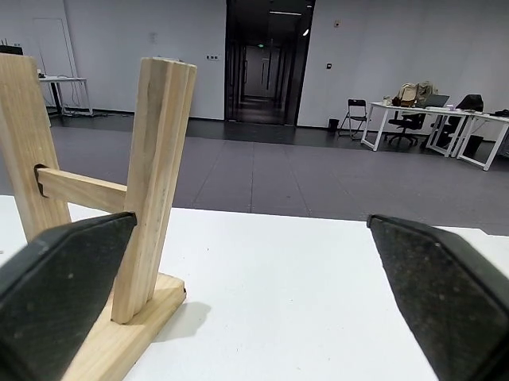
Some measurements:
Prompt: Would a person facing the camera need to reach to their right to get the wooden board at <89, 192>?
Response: yes

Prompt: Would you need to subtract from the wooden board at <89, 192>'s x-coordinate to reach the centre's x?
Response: no

